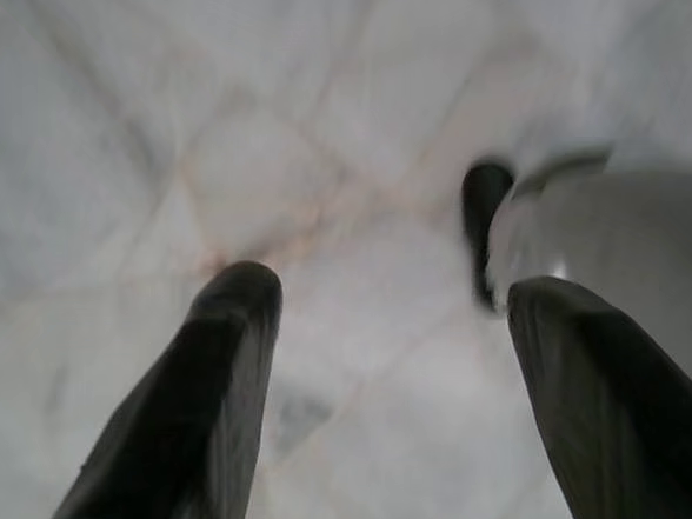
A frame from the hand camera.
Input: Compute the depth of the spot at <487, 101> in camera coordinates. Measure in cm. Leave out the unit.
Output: 57
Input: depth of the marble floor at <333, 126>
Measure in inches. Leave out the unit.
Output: 24
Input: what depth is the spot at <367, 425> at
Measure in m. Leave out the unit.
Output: 0.68
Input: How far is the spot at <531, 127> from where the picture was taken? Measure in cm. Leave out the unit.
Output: 57
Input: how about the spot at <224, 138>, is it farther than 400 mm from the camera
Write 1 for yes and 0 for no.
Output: 1
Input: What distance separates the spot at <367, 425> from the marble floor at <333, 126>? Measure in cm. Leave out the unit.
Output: 42
